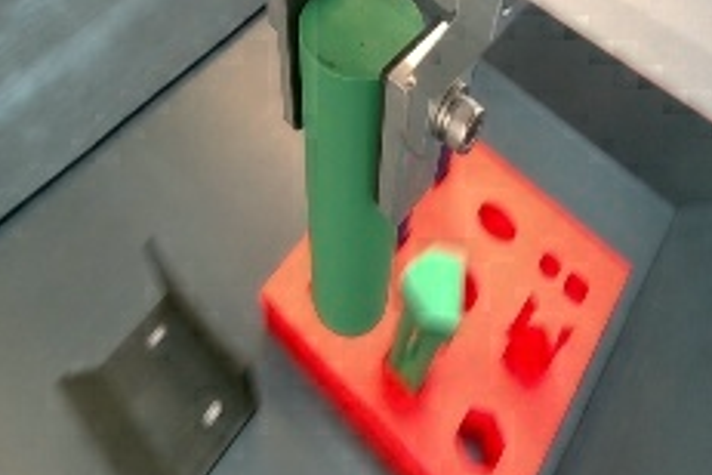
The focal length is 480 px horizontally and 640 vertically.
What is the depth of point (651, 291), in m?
0.455
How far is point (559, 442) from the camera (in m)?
0.404
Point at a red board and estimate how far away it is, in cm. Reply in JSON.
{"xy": [473, 445], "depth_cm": 39.4}
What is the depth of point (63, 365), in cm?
42.4
